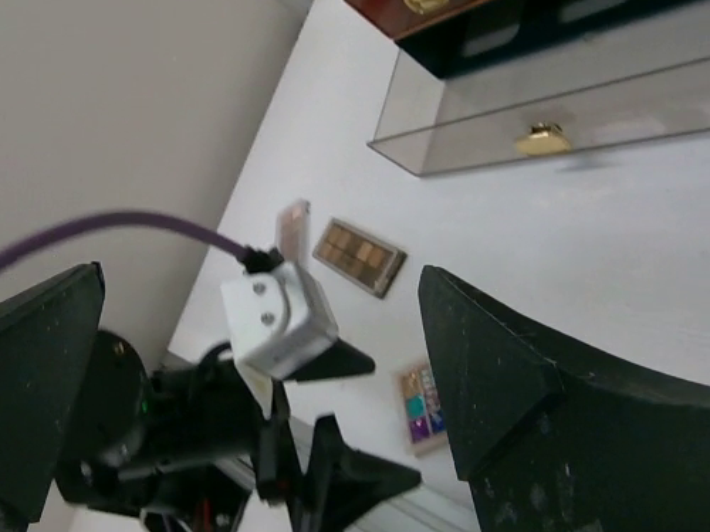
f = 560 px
A caption banner slides in from one edge of the photo. From which edge, top or bottom, must it come to cover the brown eyeshadow palette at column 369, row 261 before the gold drawer knob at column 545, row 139?
bottom
From the camera's perspective, is 'to the right of the brown eyeshadow palette' a wrong description of where the gold drawer knob is?
no
Suppose the gripper picks items starting from the bottom of the frame and working up. Which of the gold drawer knob or the brown eyeshadow palette does it pick first?
the brown eyeshadow palette
Between saying the gold drawer knob is on the photo's right and saying it is on the photo's left, which is the mistake, the first or the second?
the second
